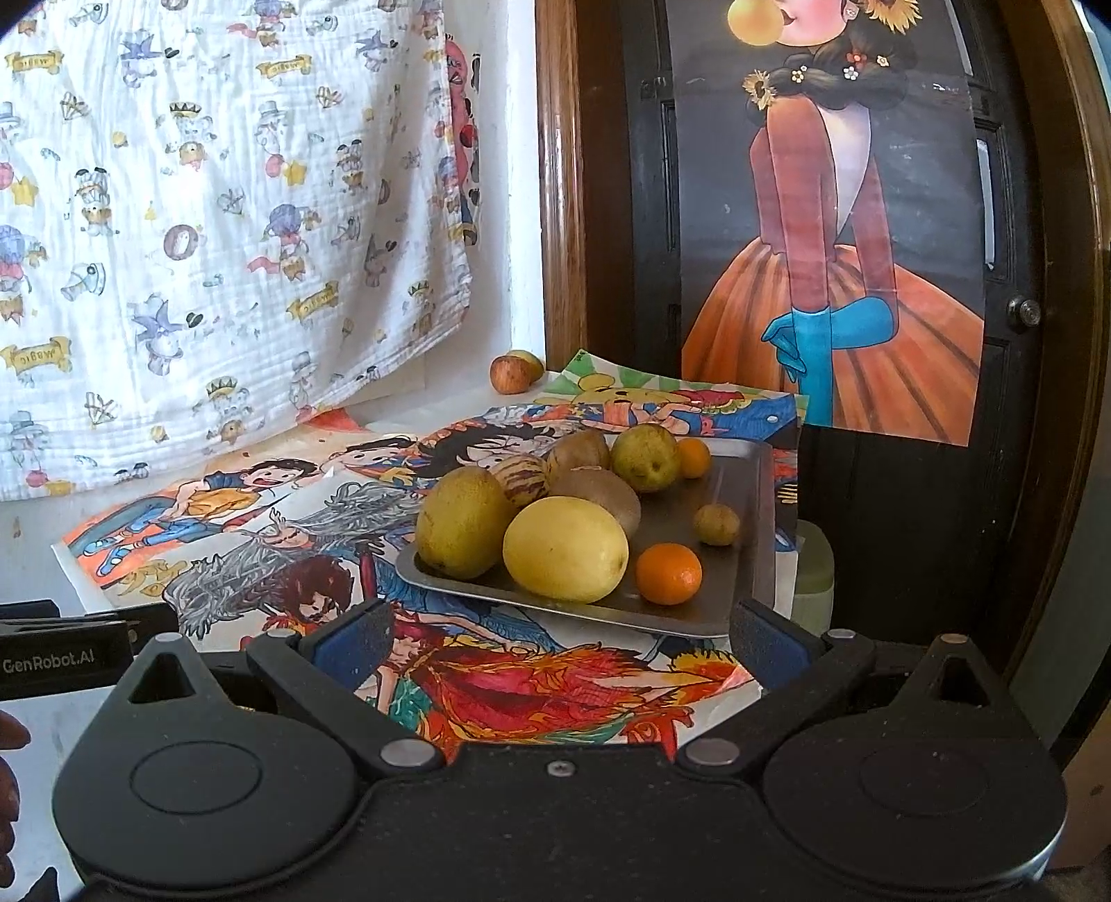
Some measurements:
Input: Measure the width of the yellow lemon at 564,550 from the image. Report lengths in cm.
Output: Just about 6.1 cm.
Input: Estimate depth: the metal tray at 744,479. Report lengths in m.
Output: It's 0.399 m away.
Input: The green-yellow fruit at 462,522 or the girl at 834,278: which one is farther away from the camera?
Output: The girl is further.
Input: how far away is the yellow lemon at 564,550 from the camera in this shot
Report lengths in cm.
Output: About 23.6 cm.
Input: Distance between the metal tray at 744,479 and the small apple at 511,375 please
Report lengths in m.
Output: Estimated: 0.444 m.
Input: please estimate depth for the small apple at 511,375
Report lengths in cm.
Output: The depth is 75.4 cm.
